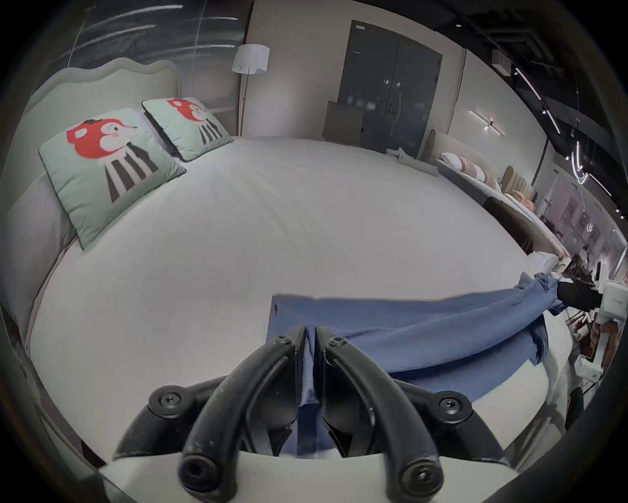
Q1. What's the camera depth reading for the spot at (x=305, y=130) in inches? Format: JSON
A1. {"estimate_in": 88.5}

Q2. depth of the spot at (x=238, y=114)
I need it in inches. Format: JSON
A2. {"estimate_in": 76.6}

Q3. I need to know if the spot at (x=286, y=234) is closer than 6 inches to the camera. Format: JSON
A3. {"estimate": false}

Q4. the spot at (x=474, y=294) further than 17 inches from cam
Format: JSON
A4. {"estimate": false}

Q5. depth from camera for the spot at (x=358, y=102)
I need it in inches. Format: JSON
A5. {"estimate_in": 79.5}

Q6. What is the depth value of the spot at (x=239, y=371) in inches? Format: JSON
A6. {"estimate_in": 2.4}

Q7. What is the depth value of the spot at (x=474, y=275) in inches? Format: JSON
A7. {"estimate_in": 11.7}

